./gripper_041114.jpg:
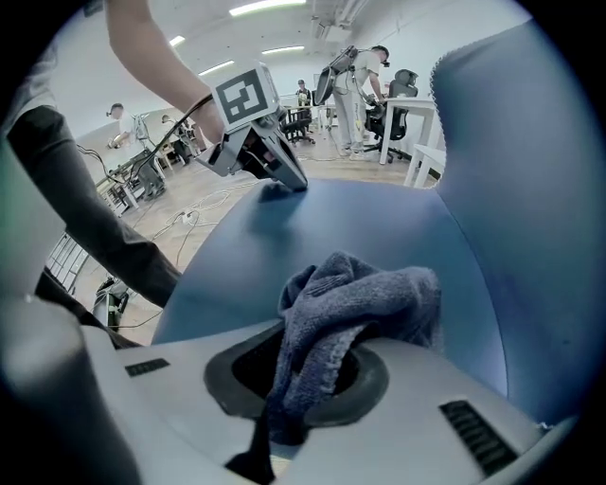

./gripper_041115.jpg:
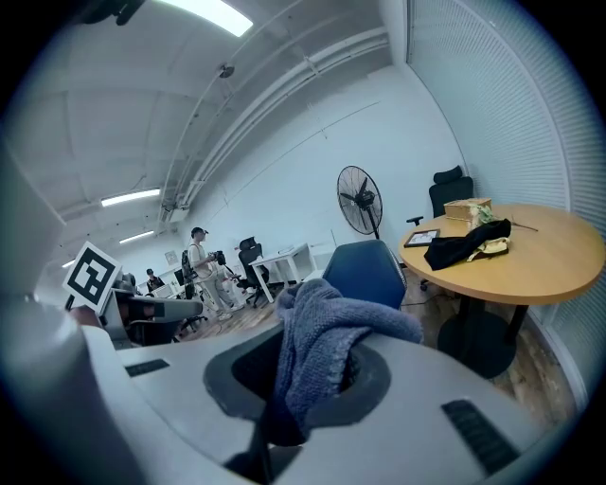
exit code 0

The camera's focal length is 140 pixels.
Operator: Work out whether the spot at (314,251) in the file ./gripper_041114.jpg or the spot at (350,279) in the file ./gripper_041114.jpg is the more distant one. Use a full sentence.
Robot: Of the spot at (314,251) in the file ./gripper_041114.jpg and the spot at (350,279) in the file ./gripper_041114.jpg, the more remote from the camera is the spot at (314,251) in the file ./gripper_041114.jpg.
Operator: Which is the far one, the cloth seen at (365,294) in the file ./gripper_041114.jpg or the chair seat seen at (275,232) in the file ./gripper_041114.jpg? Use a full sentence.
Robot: Of the pair the cloth seen at (365,294) in the file ./gripper_041114.jpg and the chair seat seen at (275,232) in the file ./gripper_041114.jpg, the one farther out is the chair seat.
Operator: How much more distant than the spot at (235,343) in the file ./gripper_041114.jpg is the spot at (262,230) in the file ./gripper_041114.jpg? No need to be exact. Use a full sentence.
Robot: The spot at (262,230) in the file ./gripper_041114.jpg is more remote from the camera than the spot at (235,343) in the file ./gripper_041114.jpg by 12 cm.
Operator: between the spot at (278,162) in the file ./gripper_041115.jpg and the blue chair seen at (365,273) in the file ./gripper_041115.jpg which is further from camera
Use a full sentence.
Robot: For the spot at (278,162) in the file ./gripper_041115.jpg versus the blue chair seen at (365,273) in the file ./gripper_041115.jpg, the deeper object is the spot at (278,162) in the file ./gripper_041115.jpg.
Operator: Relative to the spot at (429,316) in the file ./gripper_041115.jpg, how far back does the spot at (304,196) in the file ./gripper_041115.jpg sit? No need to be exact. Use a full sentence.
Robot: Relative to the spot at (429,316) in the file ./gripper_041115.jpg, the spot at (304,196) in the file ./gripper_041115.jpg is further back by 124 cm.
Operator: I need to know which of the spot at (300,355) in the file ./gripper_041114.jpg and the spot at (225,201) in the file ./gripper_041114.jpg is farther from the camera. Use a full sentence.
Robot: Of the spot at (300,355) in the file ./gripper_041114.jpg and the spot at (225,201) in the file ./gripper_041114.jpg, the one with the larger depth is the spot at (225,201) in the file ./gripper_041114.jpg.
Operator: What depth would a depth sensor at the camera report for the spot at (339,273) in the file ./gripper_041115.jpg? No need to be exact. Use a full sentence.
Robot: The spot at (339,273) in the file ./gripper_041115.jpg appears at a camera distance of 76 cm.
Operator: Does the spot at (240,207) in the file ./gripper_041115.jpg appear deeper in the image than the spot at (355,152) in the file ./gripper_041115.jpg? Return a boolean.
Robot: True
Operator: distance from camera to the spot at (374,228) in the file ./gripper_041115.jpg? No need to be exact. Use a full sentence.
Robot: From where the picture was taken, the spot at (374,228) in the file ./gripper_041115.jpg is about 151 cm away.
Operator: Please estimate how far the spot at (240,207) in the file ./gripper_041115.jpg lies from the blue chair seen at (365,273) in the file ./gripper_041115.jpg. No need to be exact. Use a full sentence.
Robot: The actual distance between the spot at (240,207) in the file ./gripper_041115.jpg and the blue chair seen at (365,273) in the file ./gripper_041115.jpg is close to 280 cm.
